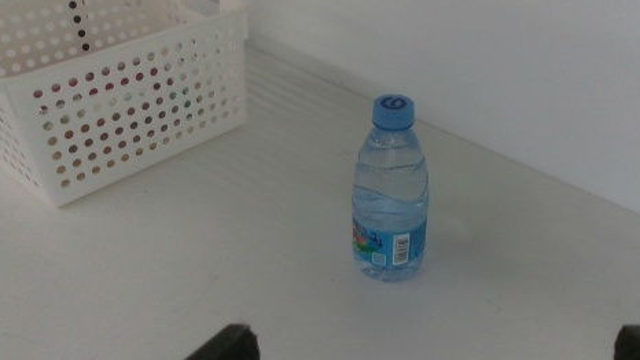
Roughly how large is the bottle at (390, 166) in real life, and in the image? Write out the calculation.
True size ≈ 15.8 cm
Edges: (390, 95), (390, 280)
Size in the image = 280 - 95 = 185 px
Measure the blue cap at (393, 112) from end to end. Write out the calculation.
True size ≈ 3.1 cm
Edges: (372, 112), (414, 112)
Size in the image = 414 - 372 = 42 px
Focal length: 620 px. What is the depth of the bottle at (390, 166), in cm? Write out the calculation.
Depth = focal length · true size / size in the image = 620 · 15.8 / 185 = 53.0 cm
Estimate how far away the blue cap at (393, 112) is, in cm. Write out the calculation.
Depth = focal length · true size / size in the image = 620 · 3.1 / 42 = 45.8 cm
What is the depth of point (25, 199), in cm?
60.1
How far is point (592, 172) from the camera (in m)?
0.65
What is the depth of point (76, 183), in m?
0.59
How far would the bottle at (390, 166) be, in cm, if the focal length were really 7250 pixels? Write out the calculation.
Depth = focal length · true size / size in the image = 7250 · 15.8 / 185 = 619.2 cm
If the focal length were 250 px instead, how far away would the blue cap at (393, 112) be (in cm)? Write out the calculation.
Depth = focal length · true size / size in the image = 250 · 3.1 / 42 = 18.5 cm
